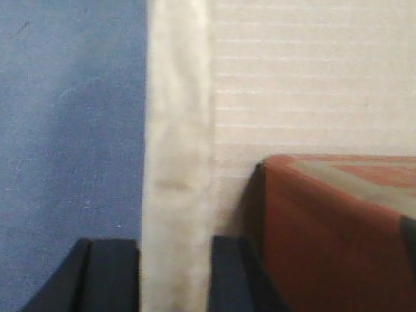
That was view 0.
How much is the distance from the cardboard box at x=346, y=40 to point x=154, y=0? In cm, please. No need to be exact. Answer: Approx. 20cm.
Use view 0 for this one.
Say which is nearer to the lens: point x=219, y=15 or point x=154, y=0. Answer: Point x=154, y=0.
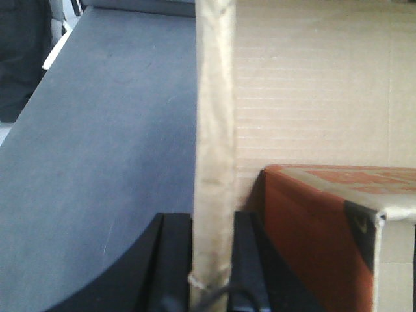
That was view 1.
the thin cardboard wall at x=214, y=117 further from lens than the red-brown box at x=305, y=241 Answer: No.
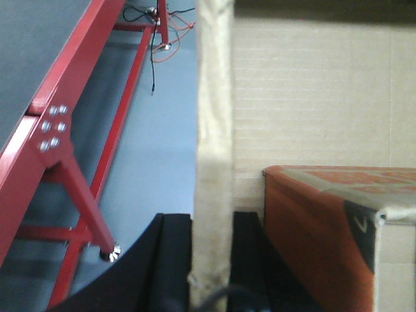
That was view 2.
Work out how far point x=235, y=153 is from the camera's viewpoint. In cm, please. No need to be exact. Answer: Approx. 26cm.
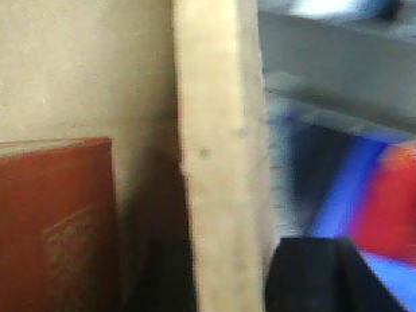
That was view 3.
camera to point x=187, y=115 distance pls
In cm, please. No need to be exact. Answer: Approx. 7cm.
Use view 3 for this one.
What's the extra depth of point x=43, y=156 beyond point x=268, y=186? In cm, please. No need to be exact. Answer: Approx. 3cm.
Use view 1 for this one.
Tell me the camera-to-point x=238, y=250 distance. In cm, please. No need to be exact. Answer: Approx. 8cm.
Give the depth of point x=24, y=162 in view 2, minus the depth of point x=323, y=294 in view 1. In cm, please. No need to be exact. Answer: 45cm.
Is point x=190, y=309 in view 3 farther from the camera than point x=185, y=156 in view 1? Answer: No.
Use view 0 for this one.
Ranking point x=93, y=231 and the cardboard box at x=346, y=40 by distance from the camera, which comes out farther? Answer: Point x=93, y=231.
